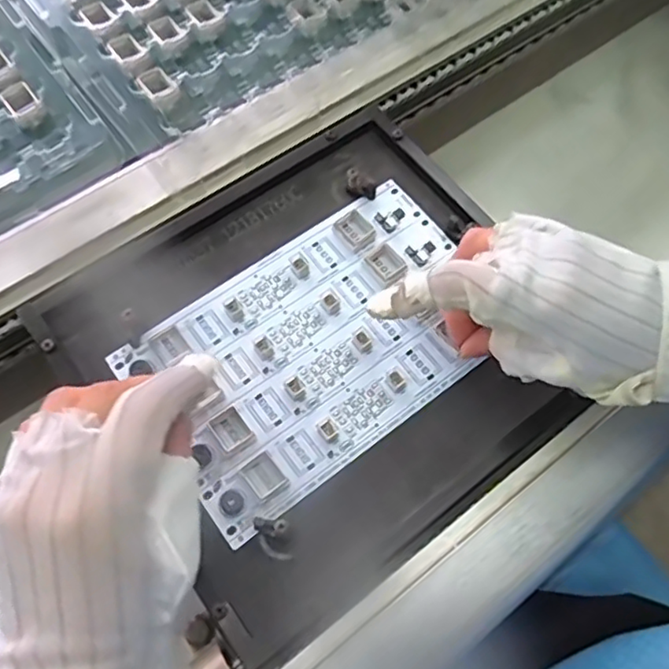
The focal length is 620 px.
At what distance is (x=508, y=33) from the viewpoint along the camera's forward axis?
47.1 cm

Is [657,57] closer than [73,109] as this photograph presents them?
No

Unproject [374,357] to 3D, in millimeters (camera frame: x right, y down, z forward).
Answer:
(23, 13, 356)

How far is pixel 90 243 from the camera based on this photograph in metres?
0.38

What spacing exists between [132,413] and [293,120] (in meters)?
0.24

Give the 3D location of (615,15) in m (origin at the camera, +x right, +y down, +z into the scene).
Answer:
(0.249, -0.282, 0.557)

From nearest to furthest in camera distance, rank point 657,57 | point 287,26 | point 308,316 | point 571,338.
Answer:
1. point 571,338
2. point 308,316
3. point 287,26
4. point 657,57

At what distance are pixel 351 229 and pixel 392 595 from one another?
212 mm

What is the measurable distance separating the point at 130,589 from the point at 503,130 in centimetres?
53.3

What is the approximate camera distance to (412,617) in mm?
300

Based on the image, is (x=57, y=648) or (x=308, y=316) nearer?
(x=57, y=648)

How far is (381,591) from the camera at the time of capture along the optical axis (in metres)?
0.30

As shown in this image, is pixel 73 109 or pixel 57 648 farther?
pixel 73 109

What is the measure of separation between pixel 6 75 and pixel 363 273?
26.3 centimetres

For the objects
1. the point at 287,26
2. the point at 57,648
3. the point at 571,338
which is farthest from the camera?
the point at 287,26

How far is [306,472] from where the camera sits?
1.079 feet

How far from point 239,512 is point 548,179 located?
43.7cm

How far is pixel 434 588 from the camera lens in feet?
1.00

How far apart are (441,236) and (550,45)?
0.25 metres

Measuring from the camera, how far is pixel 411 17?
1.459 feet

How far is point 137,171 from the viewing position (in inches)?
15.14

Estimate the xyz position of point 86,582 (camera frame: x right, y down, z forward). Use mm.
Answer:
(-84, 84, 209)

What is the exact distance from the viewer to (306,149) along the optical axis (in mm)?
406
